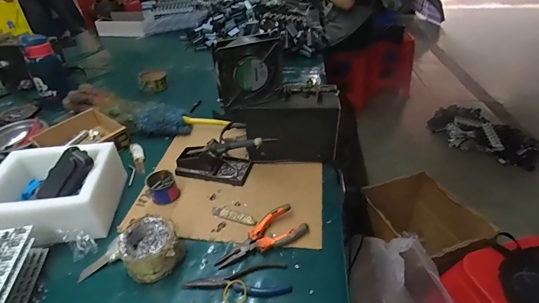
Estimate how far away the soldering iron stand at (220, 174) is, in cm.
65.0
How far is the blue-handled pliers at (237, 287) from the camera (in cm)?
46.4
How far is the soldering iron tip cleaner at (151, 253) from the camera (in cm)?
48.8
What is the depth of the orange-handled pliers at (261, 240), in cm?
50.6
